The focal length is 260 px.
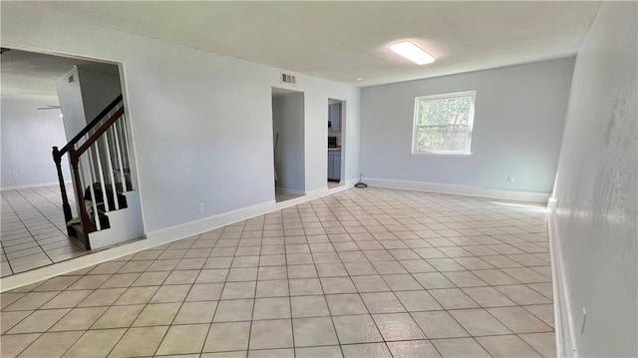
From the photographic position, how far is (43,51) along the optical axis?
2273mm

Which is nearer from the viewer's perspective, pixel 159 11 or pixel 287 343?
pixel 287 343

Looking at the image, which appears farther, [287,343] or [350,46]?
[350,46]

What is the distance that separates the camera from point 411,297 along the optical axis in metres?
2.06

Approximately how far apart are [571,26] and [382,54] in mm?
2002

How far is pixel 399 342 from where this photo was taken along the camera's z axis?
1.61m

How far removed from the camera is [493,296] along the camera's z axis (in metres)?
2.06

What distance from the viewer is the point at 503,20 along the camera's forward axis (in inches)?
99.7

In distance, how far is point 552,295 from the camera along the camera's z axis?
2.05 m

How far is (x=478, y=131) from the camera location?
5027mm

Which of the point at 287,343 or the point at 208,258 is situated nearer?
the point at 287,343

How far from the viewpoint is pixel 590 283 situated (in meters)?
1.24

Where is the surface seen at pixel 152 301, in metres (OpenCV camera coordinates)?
(-1.33, 0.97, 2.04)

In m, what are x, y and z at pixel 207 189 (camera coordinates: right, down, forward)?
(-1.54, 0.15, 3.56)

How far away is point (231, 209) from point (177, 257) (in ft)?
3.83

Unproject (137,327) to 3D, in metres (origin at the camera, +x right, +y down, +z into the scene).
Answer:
(-1.25, 1.02, 1.76)

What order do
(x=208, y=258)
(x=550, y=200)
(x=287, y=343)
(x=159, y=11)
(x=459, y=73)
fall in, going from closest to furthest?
(x=287, y=343) → (x=159, y=11) → (x=208, y=258) → (x=550, y=200) → (x=459, y=73)

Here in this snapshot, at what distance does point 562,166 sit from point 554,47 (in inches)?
63.6

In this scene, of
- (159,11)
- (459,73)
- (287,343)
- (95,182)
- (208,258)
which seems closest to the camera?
(287,343)

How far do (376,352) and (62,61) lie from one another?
4656mm

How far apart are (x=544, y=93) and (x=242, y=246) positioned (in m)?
5.39

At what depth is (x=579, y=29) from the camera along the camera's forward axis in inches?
111

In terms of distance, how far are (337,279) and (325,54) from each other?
9.54 ft
